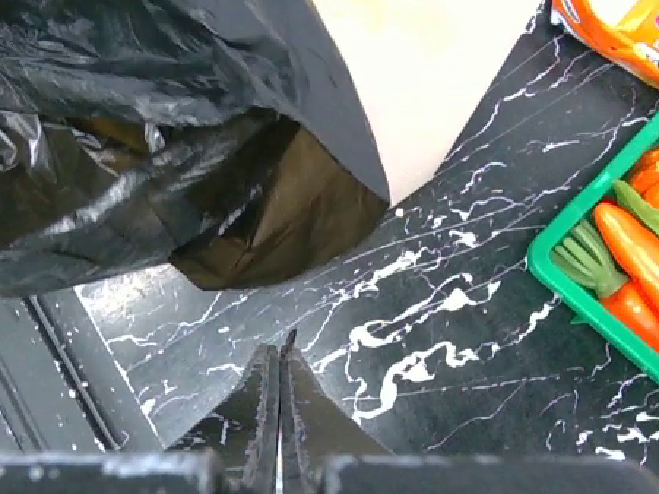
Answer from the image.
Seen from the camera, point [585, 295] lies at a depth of 377 mm.
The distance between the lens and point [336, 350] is 441 mm.
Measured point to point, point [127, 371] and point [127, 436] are 52 mm apart.
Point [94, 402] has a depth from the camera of 448 mm.
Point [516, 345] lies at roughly 435 mm from the camera.
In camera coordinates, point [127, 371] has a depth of 448 mm.
